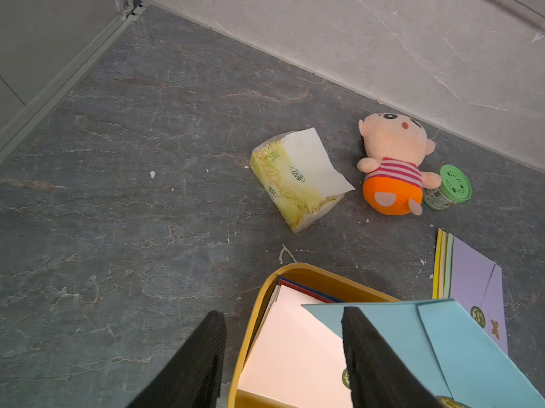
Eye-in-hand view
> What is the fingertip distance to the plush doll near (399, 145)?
351 mm.
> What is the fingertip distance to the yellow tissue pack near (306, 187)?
233 mm.
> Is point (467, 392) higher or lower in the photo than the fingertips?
Lower.
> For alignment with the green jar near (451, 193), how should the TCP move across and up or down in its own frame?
291 mm to the right; 89 mm down.
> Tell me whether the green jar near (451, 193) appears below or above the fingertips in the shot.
Above.
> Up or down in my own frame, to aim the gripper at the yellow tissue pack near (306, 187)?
Down.
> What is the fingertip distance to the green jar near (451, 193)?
422 mm.
